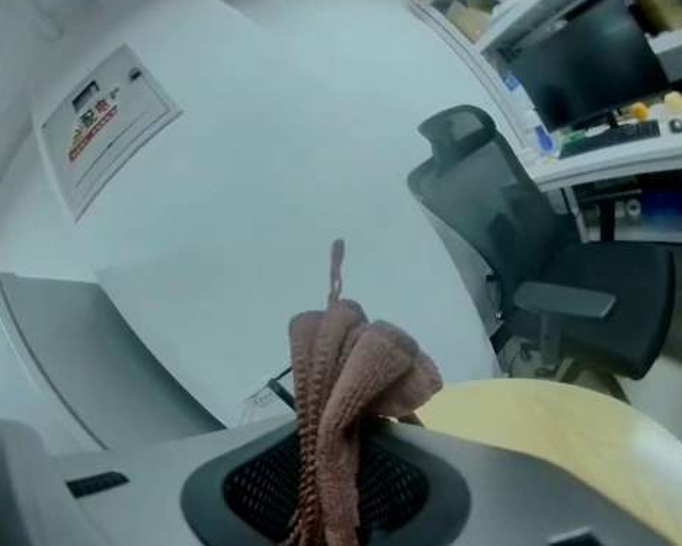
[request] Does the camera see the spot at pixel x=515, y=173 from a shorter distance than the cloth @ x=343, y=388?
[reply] No
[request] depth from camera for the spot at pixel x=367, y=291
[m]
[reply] 0.613 m
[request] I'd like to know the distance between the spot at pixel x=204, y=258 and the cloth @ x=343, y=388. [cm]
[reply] 56.9 cm
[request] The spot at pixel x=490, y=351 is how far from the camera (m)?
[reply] 0.731 m
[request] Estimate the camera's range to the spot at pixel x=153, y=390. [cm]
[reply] 51.5 cm
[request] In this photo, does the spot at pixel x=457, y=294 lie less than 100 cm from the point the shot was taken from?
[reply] Yes
